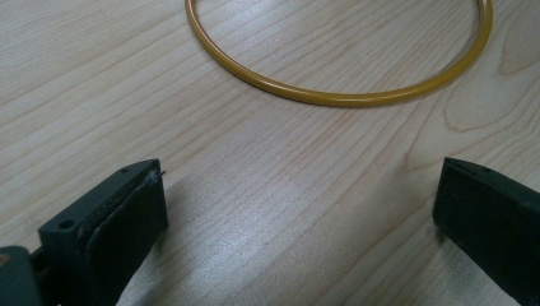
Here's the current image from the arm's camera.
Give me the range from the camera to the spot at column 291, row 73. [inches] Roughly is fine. Roughly 5 in
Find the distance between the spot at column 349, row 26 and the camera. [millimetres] Roughly 142 mm
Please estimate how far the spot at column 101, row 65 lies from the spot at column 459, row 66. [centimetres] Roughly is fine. Roughly 17 cm
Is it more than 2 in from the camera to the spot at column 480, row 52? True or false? True
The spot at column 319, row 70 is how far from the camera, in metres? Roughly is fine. Roughly 0.13 m
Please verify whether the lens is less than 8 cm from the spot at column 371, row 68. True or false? False
